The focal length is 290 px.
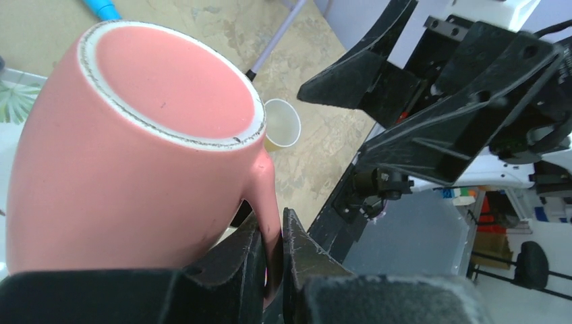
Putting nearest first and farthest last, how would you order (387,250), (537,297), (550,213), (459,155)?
(459,155) → (387,250) → (550,213) → (537,297)

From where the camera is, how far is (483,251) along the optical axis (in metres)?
2.26

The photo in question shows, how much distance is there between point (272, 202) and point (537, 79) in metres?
0.17

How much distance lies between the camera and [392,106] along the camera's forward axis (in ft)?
0.82

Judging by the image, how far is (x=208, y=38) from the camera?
0.53 meters

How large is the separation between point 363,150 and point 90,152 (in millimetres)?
140

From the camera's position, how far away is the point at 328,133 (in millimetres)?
683

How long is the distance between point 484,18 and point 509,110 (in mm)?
77

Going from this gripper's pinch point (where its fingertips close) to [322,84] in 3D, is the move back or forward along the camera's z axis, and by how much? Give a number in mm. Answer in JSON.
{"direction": "forward", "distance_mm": 85}

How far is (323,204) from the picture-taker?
634 millimetres

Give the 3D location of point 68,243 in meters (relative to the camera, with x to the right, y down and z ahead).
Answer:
(-0.065, 0.023, 0.083)

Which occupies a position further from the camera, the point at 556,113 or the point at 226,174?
the point at 556,113

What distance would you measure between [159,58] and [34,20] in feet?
1.47

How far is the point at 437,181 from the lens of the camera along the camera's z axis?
0.660ft

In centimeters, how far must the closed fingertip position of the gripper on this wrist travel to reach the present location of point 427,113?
11.2

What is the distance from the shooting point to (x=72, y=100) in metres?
0.07

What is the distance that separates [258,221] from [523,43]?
0.598ft

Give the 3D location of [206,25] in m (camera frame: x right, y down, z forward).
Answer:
(-0.156, -0.259, 0.536)

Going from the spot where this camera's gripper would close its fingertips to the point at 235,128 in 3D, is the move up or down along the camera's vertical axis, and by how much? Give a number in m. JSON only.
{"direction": "up", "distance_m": 0.035}

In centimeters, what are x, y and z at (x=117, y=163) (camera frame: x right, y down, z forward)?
(-4.3, 0.0, 7.1)

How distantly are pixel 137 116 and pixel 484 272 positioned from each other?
106.08 inches

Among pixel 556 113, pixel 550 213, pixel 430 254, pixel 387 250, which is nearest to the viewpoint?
pixel 556 113

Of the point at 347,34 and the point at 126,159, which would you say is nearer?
the point at 126,159

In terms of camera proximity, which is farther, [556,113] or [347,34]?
[347,34]

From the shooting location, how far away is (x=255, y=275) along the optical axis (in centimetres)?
7.7

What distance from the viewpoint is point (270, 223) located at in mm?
107

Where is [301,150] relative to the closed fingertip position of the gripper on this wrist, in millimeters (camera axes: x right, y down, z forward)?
(31, -53, 474)
